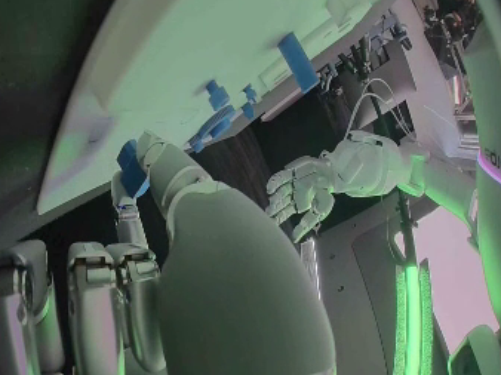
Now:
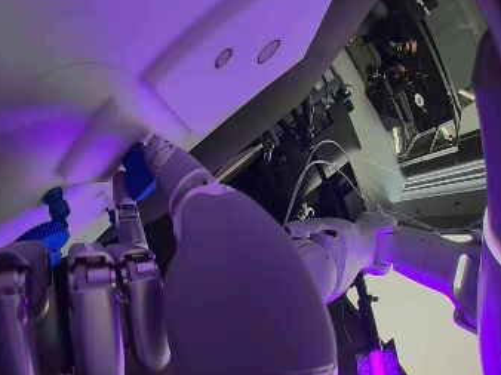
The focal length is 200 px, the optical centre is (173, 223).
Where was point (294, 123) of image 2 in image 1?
[351, 56]
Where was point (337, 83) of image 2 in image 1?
[393, 22]
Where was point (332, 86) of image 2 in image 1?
[389, 24]
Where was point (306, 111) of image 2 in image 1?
[362, 47]
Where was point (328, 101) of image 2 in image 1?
[385, 37]
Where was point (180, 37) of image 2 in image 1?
[315, 28]
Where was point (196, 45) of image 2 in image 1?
[321, 32]
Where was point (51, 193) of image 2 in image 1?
[248, 85]
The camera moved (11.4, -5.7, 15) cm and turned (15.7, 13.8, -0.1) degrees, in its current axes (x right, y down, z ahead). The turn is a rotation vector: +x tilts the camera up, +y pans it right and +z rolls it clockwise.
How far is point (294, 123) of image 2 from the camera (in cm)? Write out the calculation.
Same point in image 1: (351, 56)
Lens distortion: too large to triangulate
Estimated depth ≈ 65.3 cm
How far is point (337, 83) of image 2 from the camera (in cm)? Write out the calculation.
Same point in image 1: (393, 22)
Lens distortion: too large to triangulate
Estimated depth ≈ 91.3 cm
